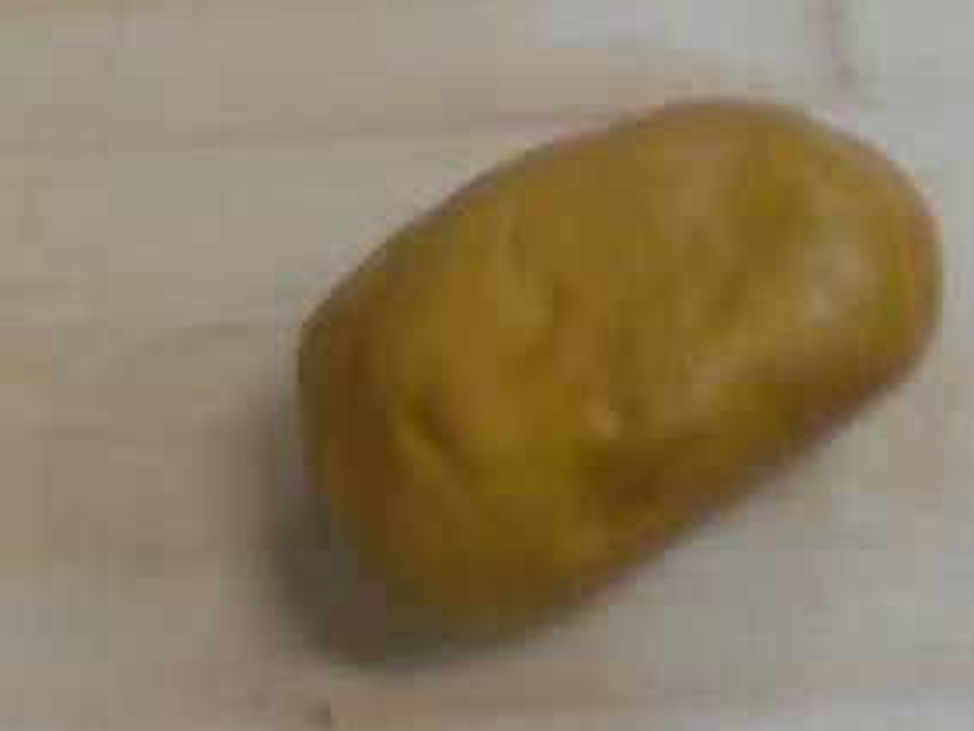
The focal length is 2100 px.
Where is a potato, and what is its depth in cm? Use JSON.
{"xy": [617, 349], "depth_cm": 27.0}
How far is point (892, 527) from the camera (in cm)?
31.3
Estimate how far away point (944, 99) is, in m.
0.330
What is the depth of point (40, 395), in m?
0.326
